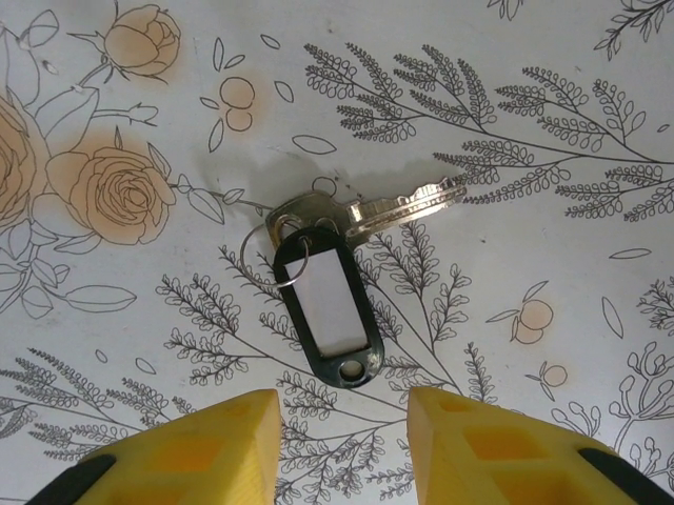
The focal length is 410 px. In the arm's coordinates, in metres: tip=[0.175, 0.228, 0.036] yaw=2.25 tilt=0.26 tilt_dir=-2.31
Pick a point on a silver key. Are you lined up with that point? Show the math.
Silver key: at (405, 208)
Going straight down, the gripper lands at: (347, 362)
Error right in the image: about 0.017 m
Error up in the image: about 0.043 m
Image right, in the arm's axes = (cos(yaw), sin(yaw)) = (cos(2.25), sin(2.25)) = (-0.628, 0.778)
Image up, in the arm's axes = (-sin(yaw), cos(yaw)) = (-0.778, -0.628)
Move = error right * image right + error up * image up = 0.017 * (-0.628, 0.778) + 0.043 * (-0.778, -0.628) = (-0.044, -0.014) m
Target = tip + move = (0.175, 0.228) + (-0.044, -0.014) = (0.131, 0.214) m
Length of the move = sqrt((-0.044)^2 + (-0.014)^2) = 0.046 m
Lined up (within 0.02 m)? 0.046 >= 0.02, so no
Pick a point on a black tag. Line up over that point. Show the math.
Black tag: at (324, 305)
Going straight down, the gripper lands at: (347, 362)
Error right in the image: about -0.006 m
Error up in the image: about 0.016 m
Image right, in the arm's axes = (cos(yaw), sin(yaw)) = (cos(2.25), sin(2.25)) = (-0.628, 0.778)
Image up, in the arm's axes = (-sin(yaw), cos(yaw)) = (-0.778, -0.628)
Move = error right * image right + error up * image up = -0.006 * (-0.628, 0.778) + 0.016 * (-0.778, -0.628) = (-0.009, -0.015) m
Target = tip + move = (0.175, 0.228) + (-0.009, -0.015) = (0.166, 0.213) m
Length of the move = sqrt((-0.009)^2 + (-0.015)^2) = 0.017 m
Lined up before the move (within 0.02 m)? 0.017 < 0.02, so yes
